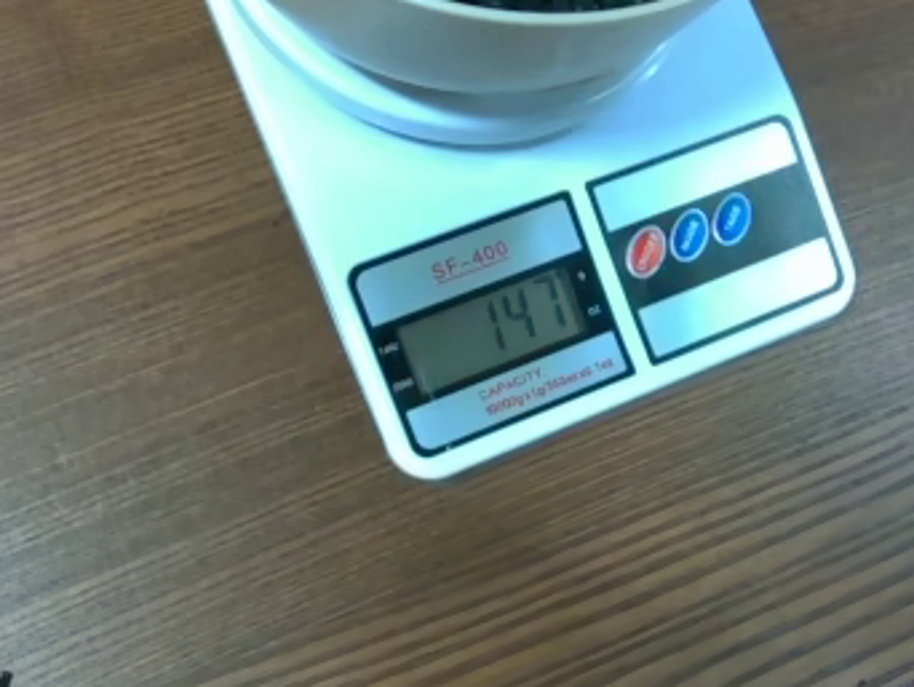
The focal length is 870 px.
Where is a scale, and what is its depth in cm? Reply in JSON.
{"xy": [570, 265], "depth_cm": 24.4}
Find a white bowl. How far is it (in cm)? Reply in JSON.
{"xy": [428, 41], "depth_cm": 17.5}
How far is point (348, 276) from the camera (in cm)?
23.3
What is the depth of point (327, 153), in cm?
23.5
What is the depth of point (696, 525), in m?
0.262
